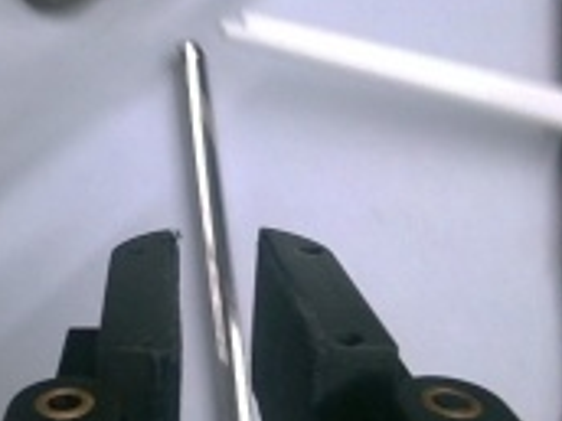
Q: What's the camera's distance to the steel chopstick at (227, 344), in cm?
A: 16.7 centimetres
Q: Please identify which of pixel (44, 363) and pixel (540, 151) is nearest the camera.
A: Pixel (44, 363)
Q: How do pixel (233, 106) and pixel (217, 360) compare, which is closer to the camera?
A: Pixel (217, 360)
Q: How far away from the viewer does pixel (295, 76) sit, in cm?
A: 20.3 centimetres
Q: How far is pixel (233, 106) to the steel chopstick at (227, 344), in cm?
A: 6.5 centimetres
Q: distance from camera to pixel (220, 311), in cm?
A: 16.9 centimetres
Q: For the log: distance between pixel (220, 311) and pixel (44, 363), in cm?
A: 4.3 centimetres
Q: How far away from the viewer does pixel (393, 298) sit, in cm?
A: 18.5 centimetres
